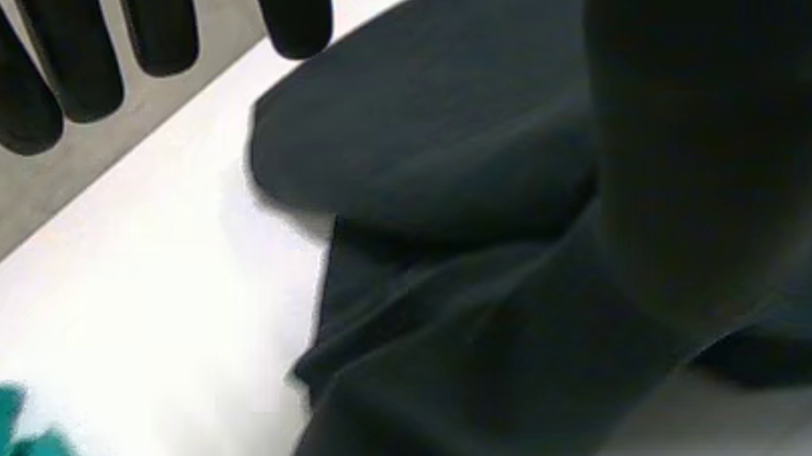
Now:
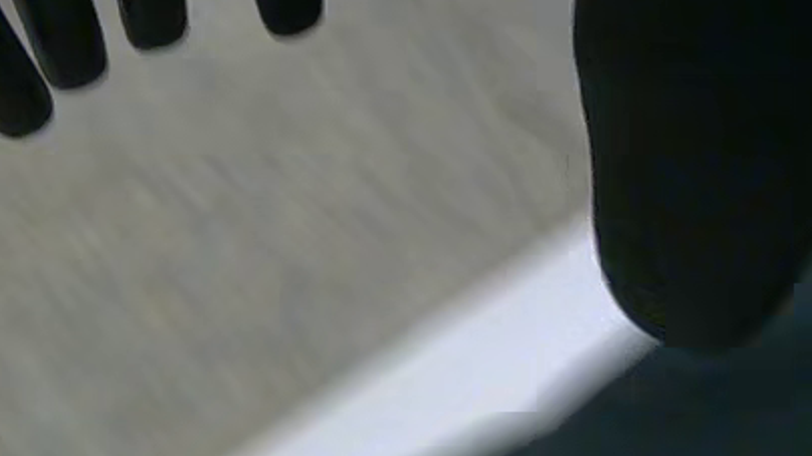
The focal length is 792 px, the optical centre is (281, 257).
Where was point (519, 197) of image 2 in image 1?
out of view
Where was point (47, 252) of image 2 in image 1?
out of view
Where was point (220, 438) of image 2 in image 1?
out of view
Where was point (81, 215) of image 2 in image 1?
out of view
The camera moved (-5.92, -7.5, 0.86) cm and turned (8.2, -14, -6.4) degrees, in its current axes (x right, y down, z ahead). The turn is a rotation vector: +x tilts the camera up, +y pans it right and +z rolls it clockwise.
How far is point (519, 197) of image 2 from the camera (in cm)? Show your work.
In image 1: out of view, so can't triangulate
Estimated depth ~ 66.0 cm
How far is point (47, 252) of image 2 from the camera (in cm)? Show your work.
In image 1: out of view, so can't triangulate
Estimated depth ~ 61.3 cm
